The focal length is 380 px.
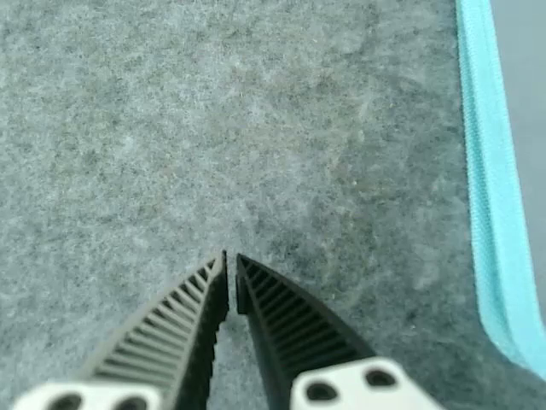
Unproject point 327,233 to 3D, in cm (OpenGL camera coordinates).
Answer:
(2.2, -1.0, -15.0)

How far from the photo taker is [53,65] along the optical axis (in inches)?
7.19

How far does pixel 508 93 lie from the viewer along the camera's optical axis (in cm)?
15.7

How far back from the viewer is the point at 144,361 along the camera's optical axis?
0.084 m

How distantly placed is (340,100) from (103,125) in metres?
0.104

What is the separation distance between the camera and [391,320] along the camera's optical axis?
14.0 cm

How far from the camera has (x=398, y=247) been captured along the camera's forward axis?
14.6cm

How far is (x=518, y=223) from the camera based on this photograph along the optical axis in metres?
0.143

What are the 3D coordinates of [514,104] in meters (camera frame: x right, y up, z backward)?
(0.098, 0.041, -0.155)

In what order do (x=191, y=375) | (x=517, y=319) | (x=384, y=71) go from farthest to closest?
(x=384, y=71) > (x=517, y=319) > (x=191, y=375)

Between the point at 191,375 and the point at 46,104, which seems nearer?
the point at 191,375

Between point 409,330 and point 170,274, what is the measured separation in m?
0.093

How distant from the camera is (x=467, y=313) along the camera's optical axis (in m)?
0.138

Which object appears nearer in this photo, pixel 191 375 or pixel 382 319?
pixel 191 375

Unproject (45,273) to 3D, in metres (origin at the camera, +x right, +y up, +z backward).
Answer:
(-0.092, -0.027, -0.158)

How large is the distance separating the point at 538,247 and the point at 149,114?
16.4 centimetres

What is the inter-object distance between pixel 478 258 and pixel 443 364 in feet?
0.131

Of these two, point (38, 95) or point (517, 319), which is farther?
point (38, 95)

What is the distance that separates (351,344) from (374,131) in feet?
0.322

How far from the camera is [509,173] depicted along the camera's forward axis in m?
0.148

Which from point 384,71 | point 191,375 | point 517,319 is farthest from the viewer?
point 384,71

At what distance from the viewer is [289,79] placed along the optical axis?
16.9 cm

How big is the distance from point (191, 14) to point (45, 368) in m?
0.165
